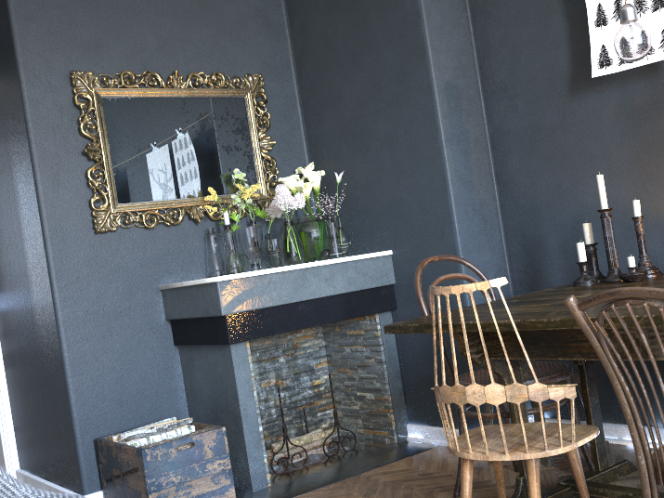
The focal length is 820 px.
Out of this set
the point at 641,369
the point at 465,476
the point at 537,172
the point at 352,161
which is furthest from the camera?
the point at 352,161

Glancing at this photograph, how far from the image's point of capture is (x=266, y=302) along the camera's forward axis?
372 cm

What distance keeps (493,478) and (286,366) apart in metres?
1.46

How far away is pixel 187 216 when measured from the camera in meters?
4.21

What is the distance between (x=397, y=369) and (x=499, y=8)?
1.82m

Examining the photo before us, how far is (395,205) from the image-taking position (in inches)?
161

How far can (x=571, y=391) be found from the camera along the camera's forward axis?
2.20 metres

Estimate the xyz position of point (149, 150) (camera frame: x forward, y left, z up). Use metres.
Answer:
(4.11, 0.90, 0.49)

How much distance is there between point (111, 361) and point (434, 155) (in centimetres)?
179

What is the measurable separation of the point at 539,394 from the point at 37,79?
9.18 ft

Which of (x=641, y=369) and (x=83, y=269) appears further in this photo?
(x=83, y=269)

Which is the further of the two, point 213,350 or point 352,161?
point 352,161

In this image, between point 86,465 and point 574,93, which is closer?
point 574,93

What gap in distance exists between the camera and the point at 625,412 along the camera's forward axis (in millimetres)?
1795

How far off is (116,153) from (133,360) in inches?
39.1

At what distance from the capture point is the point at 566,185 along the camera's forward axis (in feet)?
11.8

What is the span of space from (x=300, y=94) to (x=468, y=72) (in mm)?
1115

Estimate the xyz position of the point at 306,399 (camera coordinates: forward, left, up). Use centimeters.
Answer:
(445, 13, -82)

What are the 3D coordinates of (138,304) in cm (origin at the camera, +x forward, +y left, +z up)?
(402, 93, -27)

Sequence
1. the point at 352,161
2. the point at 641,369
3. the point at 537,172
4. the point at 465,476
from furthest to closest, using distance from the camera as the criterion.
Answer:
the point at 352,161 > the point at 537,172 > the point at 641,369 > the point at 465,476

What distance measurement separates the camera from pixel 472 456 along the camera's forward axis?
7.44ft

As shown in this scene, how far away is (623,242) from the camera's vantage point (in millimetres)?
3384

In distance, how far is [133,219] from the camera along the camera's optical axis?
4018 mm
